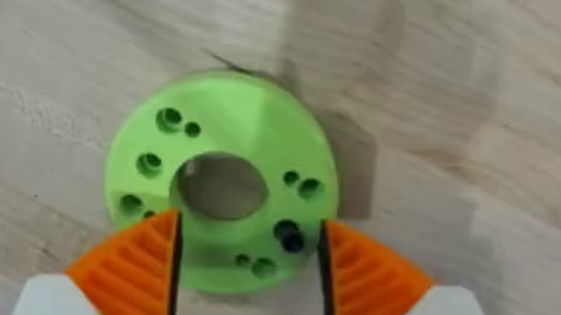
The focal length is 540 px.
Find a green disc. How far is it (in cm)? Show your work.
Pixel: (223, 112)
Opposite edges: (143, 104), (309, 256)
Size in pixels = √((309 - 143)² + (256 - 104)²) = 225 px
Physical size ≈ 8.5 cm
Depth = focal length × physical size / size in pixels = 540 × 8.5 / 225 = 20.4 cm
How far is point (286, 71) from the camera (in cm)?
20.2
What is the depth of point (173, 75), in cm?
20.6
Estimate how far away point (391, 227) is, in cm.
22.5
